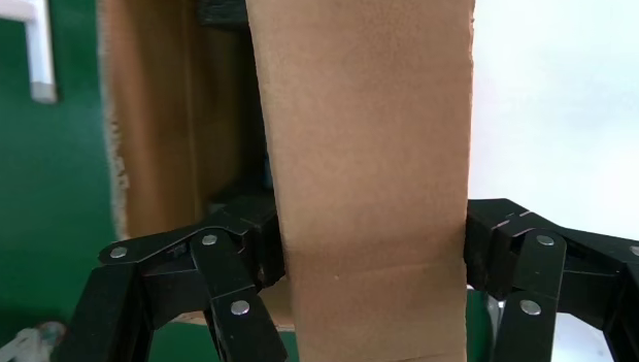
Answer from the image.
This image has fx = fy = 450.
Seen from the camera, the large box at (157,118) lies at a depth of 47.1 centimeters.
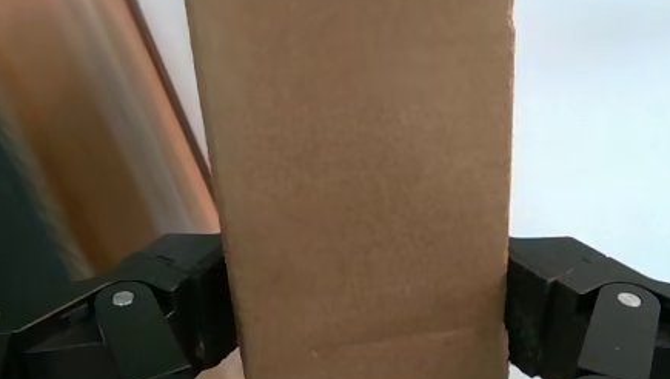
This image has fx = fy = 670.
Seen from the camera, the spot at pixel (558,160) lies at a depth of 44.6 centimeters.
